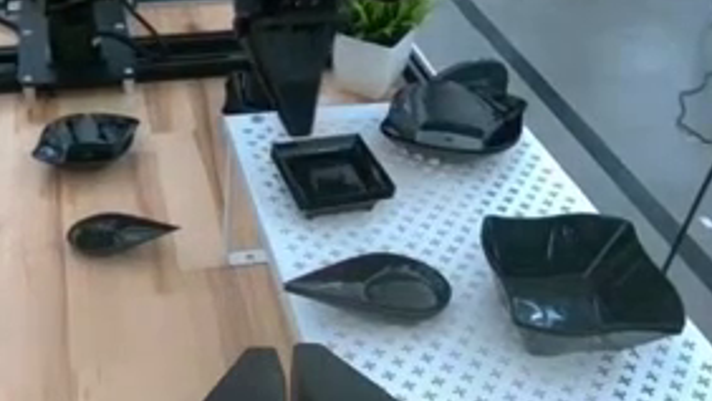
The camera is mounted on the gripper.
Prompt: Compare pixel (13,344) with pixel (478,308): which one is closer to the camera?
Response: pixel (478,308)

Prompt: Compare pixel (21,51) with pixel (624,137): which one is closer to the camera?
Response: pixel (21,51)

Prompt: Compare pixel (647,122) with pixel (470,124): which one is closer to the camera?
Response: pixel (470,124)

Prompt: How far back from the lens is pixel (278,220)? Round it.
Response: about 20 in

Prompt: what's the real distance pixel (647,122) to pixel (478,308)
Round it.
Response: about 94 in

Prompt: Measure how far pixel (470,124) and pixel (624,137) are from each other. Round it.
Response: about 85 in

